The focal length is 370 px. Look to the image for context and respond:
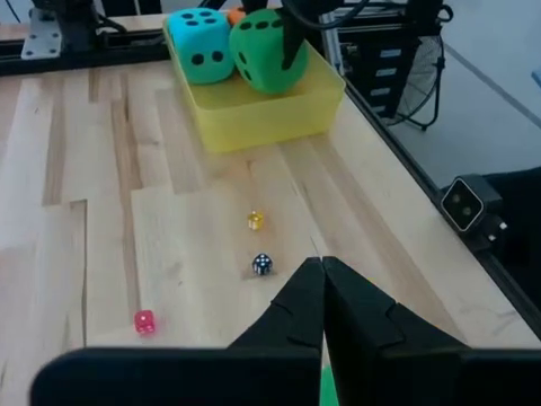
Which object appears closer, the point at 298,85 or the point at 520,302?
the point at 520,302

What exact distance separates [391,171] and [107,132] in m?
0.36

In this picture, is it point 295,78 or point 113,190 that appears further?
point 295,78

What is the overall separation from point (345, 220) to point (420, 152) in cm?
163.8

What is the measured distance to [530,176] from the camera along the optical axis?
2.050 feet

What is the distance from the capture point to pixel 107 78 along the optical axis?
0.55 m

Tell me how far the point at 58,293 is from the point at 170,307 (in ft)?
0.32

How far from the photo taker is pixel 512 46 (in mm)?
2706

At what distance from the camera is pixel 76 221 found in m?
0.37

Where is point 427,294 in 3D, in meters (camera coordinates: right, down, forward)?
(0.146, 0.085, 0.329)

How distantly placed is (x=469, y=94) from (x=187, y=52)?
226.5 cm

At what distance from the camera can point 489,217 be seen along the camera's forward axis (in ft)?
1.12

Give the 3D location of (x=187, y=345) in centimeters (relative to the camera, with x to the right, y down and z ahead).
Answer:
(-6.6, 11.4, 29.4)

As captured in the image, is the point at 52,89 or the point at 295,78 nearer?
the point at 295,78

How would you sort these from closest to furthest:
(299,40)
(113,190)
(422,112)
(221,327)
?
(221,327), (113,190), (299,40), (422,112)

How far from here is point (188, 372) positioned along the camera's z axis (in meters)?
0.04

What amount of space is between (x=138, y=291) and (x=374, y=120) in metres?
0.38

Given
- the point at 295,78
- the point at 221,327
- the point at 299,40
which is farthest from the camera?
the point at 295,78

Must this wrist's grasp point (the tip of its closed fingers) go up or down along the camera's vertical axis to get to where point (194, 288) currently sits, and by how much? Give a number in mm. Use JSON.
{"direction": "down", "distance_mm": 56}

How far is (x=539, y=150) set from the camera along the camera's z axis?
1.89 meters

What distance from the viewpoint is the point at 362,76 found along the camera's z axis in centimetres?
73.0

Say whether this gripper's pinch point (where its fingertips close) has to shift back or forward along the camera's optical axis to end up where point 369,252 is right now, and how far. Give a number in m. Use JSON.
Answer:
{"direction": "forward", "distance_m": 0.251}

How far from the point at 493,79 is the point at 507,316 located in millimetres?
2583

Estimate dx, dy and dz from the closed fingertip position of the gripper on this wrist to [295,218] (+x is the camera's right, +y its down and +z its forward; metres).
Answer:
(0.011, -0.004, 0.277)

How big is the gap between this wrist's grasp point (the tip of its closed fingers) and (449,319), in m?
0.26

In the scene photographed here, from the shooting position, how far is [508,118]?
207.4 cm

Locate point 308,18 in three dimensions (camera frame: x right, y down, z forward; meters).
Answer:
(0.040, -0.196, 0.387)
